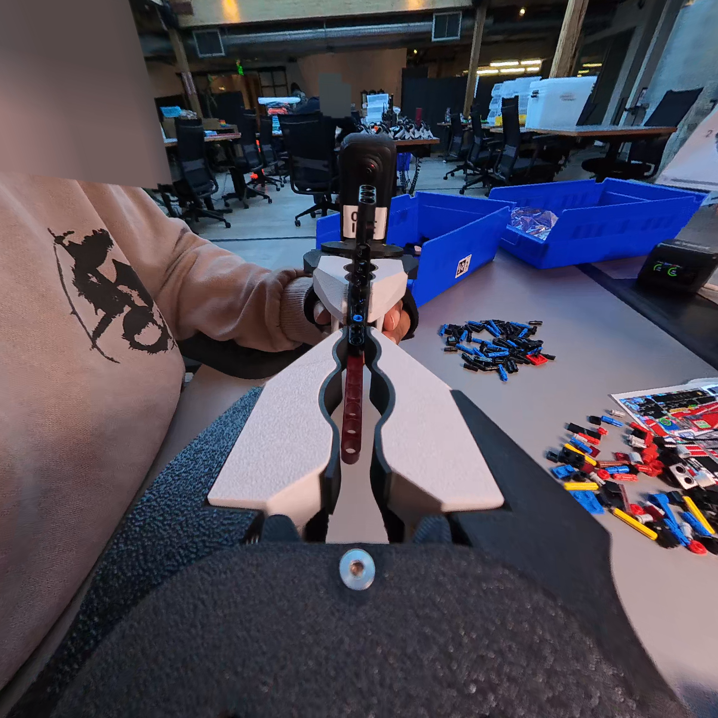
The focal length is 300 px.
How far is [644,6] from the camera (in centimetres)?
440.0

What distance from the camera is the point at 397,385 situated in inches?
3.82

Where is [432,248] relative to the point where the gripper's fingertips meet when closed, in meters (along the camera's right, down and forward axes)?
(0.095, -0.129, 0.241)

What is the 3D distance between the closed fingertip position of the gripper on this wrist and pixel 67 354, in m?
0.22

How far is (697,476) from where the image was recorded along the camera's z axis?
22.3 cm

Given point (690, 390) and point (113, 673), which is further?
point (690, 390)

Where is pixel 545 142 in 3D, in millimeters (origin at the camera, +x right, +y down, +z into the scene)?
(1768, -2051, 2851)

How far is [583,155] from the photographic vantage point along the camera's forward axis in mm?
3866

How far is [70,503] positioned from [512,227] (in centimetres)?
70.9

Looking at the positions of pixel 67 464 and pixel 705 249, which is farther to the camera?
pixel 705 249

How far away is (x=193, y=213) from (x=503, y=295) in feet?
13.38

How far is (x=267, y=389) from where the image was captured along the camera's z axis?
95 millimetres

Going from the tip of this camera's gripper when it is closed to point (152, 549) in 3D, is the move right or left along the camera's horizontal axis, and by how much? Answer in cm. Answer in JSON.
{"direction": "left", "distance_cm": 3.8}

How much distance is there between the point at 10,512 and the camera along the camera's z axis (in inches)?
6.56

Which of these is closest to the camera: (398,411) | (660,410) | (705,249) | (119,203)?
(398,411)

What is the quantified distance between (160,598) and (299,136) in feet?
11.51

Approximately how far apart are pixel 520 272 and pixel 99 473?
62.2cm

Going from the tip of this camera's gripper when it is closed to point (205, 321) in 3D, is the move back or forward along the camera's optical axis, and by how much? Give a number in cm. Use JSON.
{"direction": "forward", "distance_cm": 19.6}

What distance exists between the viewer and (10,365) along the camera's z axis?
0.18m

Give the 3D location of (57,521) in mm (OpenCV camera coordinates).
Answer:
(-186, 100, 186)

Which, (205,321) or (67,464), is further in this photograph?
(205,321)

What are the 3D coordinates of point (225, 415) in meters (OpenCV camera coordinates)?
(-0.038, 0.016, 0.085)

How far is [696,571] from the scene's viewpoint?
18.4 cm

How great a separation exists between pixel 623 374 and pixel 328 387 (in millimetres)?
369

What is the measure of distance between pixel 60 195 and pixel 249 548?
338 millimetres

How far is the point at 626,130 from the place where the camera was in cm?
238.7

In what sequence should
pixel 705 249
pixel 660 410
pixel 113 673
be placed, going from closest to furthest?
pixel 113 673 < pixel 660 410 < pixel 705 249
